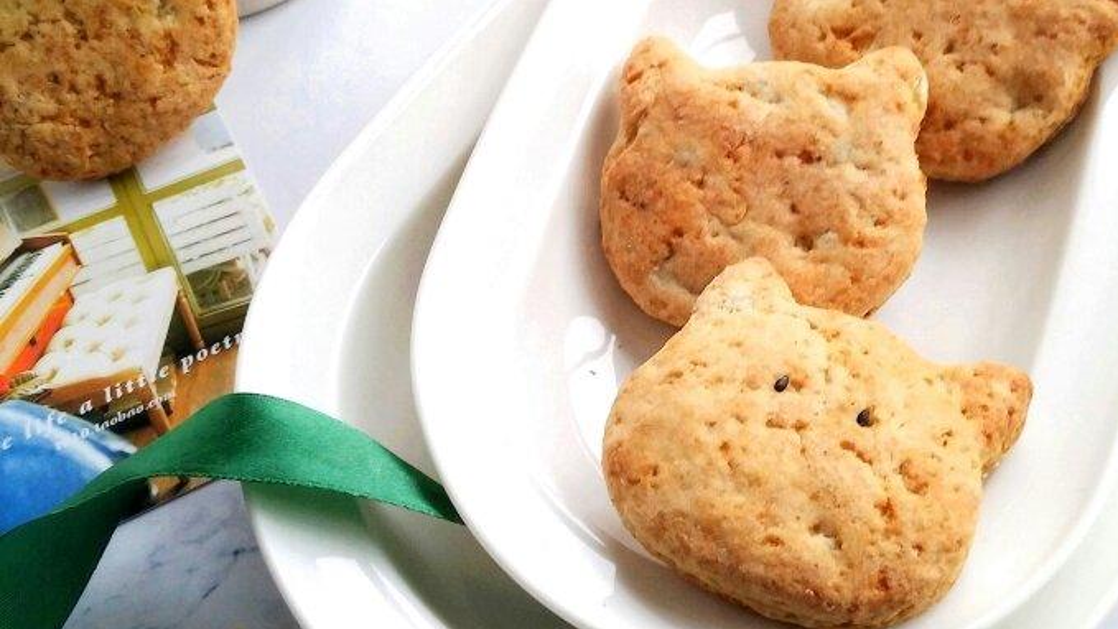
### What's the golden brown cookie at (807, 456)'s width? Measure in centimetres.
~5.8 centimetres

### Say the depth of the white oval plate at (959, 300). Measure in centimetres.
~45.3 centimetres

### In this picture, how far from the camera is the golden brown cookie at (807, 456)? Measure in centimetres.
~40.1 centimetres

